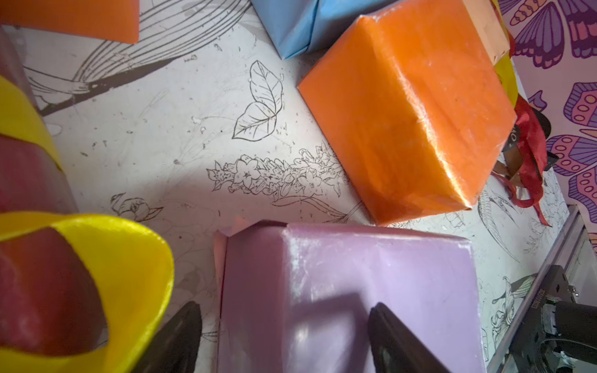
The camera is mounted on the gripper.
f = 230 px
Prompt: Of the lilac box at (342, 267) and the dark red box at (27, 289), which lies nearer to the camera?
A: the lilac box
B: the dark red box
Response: B: the dark red box

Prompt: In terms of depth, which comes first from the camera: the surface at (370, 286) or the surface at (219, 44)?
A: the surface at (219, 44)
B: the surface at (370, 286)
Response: B: the surface at (370, 286)

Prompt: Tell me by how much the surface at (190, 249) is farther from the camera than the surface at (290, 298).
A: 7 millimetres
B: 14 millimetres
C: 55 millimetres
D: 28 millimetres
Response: C: 55 millimetres

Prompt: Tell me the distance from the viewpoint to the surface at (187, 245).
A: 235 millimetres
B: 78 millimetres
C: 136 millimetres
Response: C: 136 millimetres

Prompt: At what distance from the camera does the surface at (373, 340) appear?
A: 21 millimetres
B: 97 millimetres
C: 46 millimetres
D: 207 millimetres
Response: B: 97 millimetres

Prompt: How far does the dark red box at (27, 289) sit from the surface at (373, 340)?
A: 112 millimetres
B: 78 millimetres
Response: A: 112 millimetres

